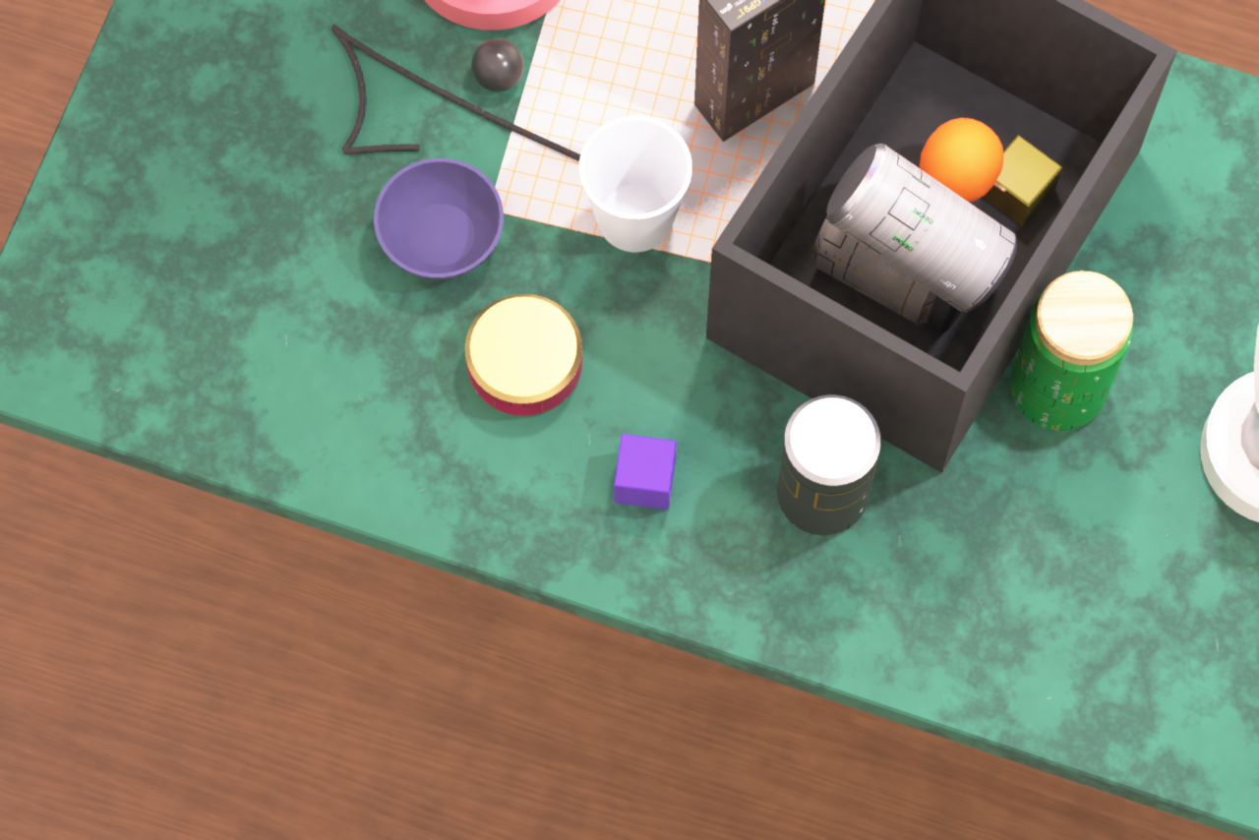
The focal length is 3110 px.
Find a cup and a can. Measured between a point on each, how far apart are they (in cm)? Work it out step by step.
Cup: pixel (635, 180), depth ≈ 232.1 cm
Can: pixel (922, 227), depth ≈ 213.4 cm
Gap in the image plane ≈ 20.2 cm
Depth gap = 232.1 - 213.4 = 18.7 cm
Straight-line distance = sqrt(gap in the image plane^2 + depth gap^2) = sqrt(20.2^2 + 18.7^2) = 27.5 cm
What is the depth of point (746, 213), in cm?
213.6
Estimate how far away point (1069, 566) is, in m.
2.229
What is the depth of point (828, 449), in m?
2.130
